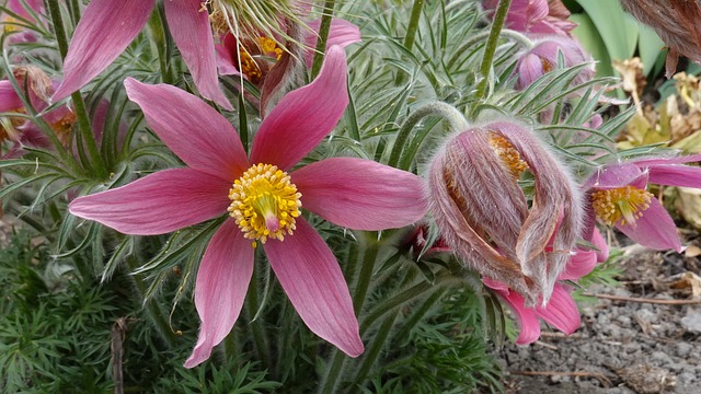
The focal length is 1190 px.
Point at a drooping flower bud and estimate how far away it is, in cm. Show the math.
Position in the image: (505, 207)
Edges: (459, 132), (553, 286)
Span in pixels = sqrt((553 - 459)^2 + (286 - 132)^2) = 180 px
Physical span: about 3.7 cm
Distance = focal length * physical span / span in pixels = 1190 * 3.7 / 180 = 24.5 cm
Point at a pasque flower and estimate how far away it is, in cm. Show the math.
Position in the image: (260, 200)
Edges: (76, 200), (421, 217)
Span in pixels = sqrt((421 - 76)^2 + (217 - 200)^2) = 345 px
Physical span: about 7.7 cm
Distance = focal length * physical span / span in pixels = 1190 * 7.7 / 345 = 26.6 cm
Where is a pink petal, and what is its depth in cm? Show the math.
Position in the image: (157, 203)
Edges: (72, 213), (228, 193)
Span in pixels = sqrt((228 - 72)^2 + (213 - 193)^2) = 157 px
Physical span: about 3.4 cm
Distance = focal length * physical span / span in pixels = 1190 * 3.4 / 157 = 25.8 cm
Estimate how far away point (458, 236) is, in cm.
24.6
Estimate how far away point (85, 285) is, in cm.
34.8
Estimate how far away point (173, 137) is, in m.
0.257
